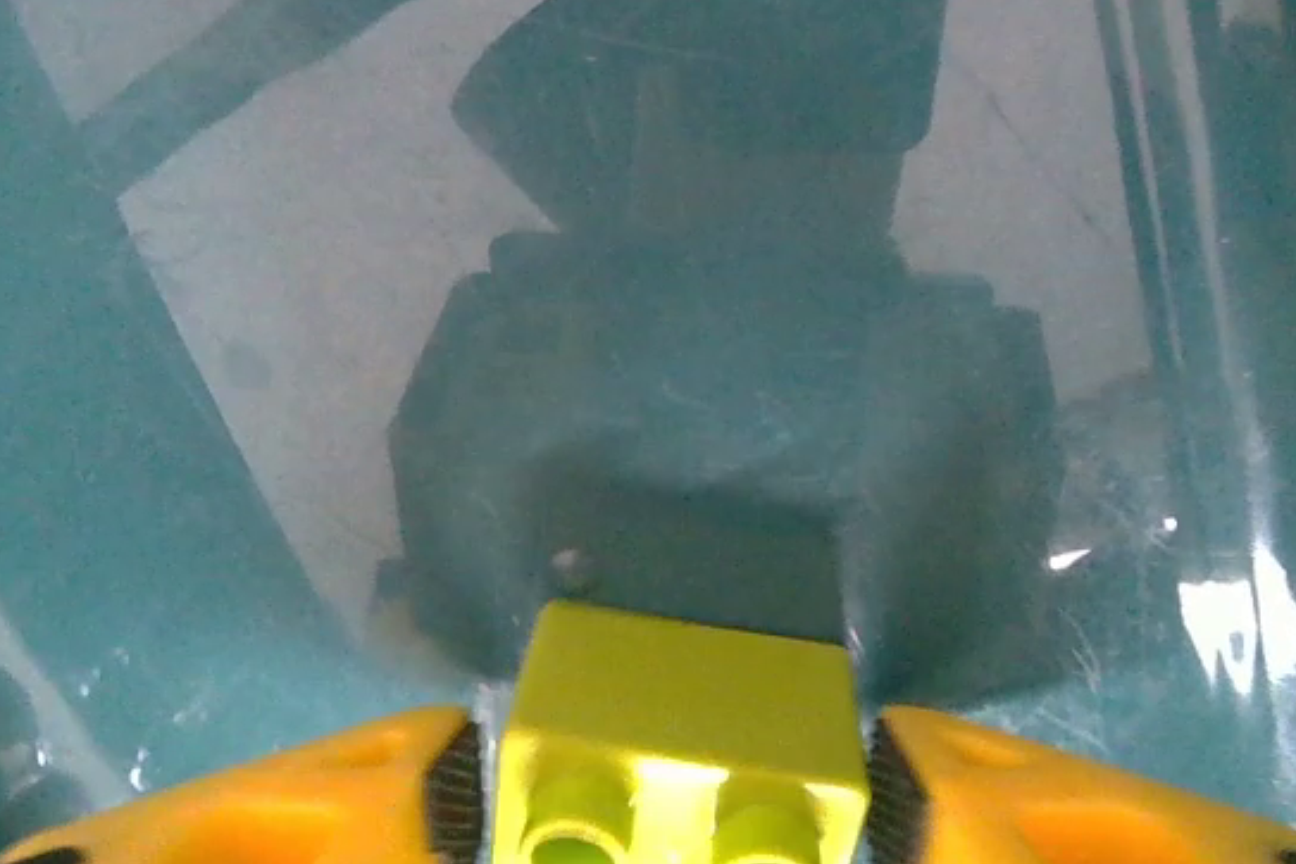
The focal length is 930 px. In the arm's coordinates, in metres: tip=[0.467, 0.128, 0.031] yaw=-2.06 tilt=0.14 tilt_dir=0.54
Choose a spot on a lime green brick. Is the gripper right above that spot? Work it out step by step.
Lime green brick: at (677, 750)
Going straight down, the gripper lands at: (675, 749)
Error right in the image: about 0.002 m
Error up in the image: about 0.010 m
Image right, in the arm's axes = (cos(yaw), sin(yaw)) = (cos(-2.06), sin(-2.06)) = (-0.470, -0.883)
Image up, in the arm's axes = (-sin(yaw), cos(yaw)) = (0.883, -0.470)
Move = error right * image right + error up * image up = 0.002 * (-0.470, -0.883) + 0.010 * (0.883, -0.470) = (0.008, -0.006) m
Goal = tip + move = (0.467, 0.128) + (0.008, -0.006) = (0.475, 0.122) m
Distance to move = sqrt(0.008^2 + (-0.006)^2) = 0.010 m
Lined up (within 0.02 m)? 0.010 < 0.02, so yes
